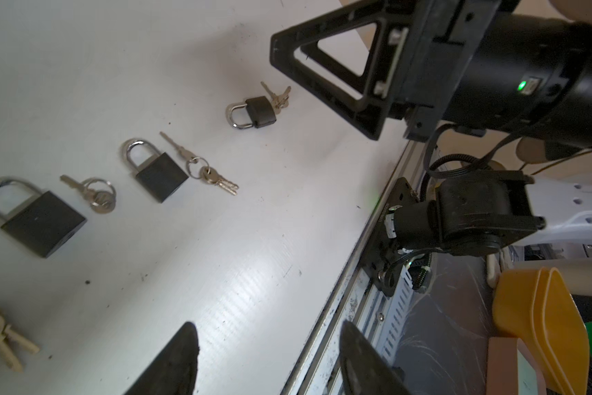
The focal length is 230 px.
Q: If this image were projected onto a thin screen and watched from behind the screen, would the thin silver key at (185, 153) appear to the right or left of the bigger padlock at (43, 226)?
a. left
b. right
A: a.
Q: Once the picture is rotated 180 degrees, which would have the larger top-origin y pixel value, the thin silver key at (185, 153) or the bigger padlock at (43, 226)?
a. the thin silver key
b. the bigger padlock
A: a.
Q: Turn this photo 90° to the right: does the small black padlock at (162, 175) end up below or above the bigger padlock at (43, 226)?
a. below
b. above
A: a.
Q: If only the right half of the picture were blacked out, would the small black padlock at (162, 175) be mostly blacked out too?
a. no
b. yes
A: a.
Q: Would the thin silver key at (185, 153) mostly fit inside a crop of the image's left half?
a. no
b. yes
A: b.
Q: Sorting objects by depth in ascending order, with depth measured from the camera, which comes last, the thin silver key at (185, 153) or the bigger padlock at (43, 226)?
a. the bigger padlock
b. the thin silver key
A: b.
